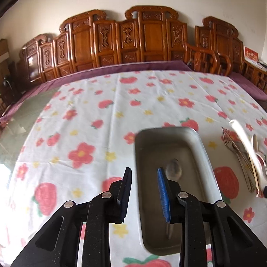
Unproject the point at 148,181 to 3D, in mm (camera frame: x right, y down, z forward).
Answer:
(27, 87, 216)

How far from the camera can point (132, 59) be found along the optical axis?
3.563 ft

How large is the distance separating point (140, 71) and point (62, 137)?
488 mm

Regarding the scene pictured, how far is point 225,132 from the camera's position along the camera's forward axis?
0.279 m

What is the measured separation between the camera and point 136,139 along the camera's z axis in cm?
22.1

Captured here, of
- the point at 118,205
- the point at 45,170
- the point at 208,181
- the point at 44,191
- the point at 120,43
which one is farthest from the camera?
the point at 120,43

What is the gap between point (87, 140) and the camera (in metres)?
0.299

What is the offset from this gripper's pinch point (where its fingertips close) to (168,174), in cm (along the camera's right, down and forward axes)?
(5.2, 3.4, 9.0)

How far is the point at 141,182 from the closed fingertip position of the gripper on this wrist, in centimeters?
10.0

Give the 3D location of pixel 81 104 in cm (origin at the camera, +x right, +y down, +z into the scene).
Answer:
(-18.9, -10.6, 42.1)

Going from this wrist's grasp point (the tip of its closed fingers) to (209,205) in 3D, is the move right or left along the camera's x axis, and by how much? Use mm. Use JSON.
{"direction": "right", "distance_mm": 38}

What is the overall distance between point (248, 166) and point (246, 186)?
0.190 feet

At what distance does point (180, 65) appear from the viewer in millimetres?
961

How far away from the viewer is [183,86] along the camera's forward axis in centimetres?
45.9

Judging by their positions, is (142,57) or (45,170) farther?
(142,57)

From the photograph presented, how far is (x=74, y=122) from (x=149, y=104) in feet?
0.767

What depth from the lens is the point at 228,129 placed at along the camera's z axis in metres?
0.286

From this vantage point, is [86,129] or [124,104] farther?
[124,104]

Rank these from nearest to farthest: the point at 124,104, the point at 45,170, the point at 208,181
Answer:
the point at 208,181
the point at 45,170
the point at 124,104

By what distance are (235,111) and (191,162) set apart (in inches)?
11.77

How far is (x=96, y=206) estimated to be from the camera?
0.223 ft

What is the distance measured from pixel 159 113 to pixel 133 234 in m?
0.298

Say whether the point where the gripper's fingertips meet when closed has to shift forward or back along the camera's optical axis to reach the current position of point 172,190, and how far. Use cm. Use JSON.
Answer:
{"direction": "back", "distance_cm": 4.4}

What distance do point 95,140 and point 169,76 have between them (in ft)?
1.462

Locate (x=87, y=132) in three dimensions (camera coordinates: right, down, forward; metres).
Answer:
(-0.121, -0.003, 0.319)

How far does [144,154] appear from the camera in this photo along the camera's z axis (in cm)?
25.7
